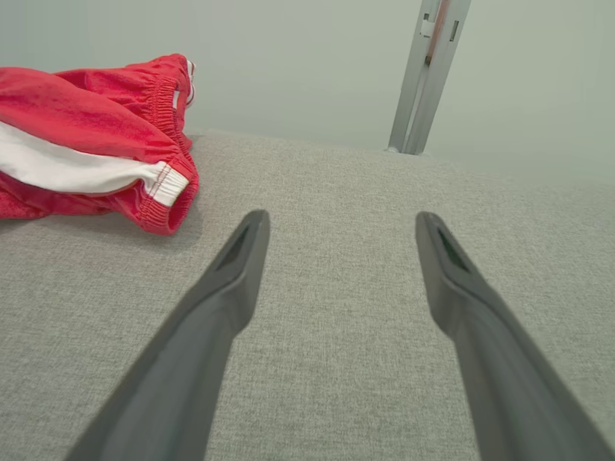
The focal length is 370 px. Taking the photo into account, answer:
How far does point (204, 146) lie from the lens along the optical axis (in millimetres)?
401

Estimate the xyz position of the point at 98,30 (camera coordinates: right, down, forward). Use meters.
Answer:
(-0.378, -0.362, 0.650)

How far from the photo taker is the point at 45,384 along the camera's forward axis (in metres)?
0.191

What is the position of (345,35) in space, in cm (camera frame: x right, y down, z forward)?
(6.8, -35.2, 62.9)

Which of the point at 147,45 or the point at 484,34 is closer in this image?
the point at 484,34

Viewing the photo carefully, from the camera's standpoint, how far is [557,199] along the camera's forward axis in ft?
1.265

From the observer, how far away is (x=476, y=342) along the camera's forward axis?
0.069 m

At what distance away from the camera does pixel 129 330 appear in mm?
215

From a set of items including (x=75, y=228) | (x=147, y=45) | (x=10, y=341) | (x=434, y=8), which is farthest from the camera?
(x=147, y=45)

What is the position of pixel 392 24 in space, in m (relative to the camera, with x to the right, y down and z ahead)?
(0.152, -0.367, 0.614)

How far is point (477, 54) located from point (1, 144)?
69.1cm

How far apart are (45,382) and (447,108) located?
2.360ft

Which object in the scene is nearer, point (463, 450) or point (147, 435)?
point (147, 435)

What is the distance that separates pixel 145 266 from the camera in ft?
0.824

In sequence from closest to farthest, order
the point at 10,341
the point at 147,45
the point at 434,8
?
the point at 10,341 < the point at 434,8 < the point at 147,45

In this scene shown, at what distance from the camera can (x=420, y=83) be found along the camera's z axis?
673mm

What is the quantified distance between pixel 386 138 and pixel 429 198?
1.424 ft

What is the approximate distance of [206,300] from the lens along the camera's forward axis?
0.078 metres

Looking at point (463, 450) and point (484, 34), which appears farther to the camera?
point (484, 34)

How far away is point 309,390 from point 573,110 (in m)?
0.781

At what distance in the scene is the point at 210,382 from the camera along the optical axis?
0.072 m

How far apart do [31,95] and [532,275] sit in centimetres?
39.5

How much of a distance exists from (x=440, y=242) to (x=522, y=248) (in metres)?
0.258
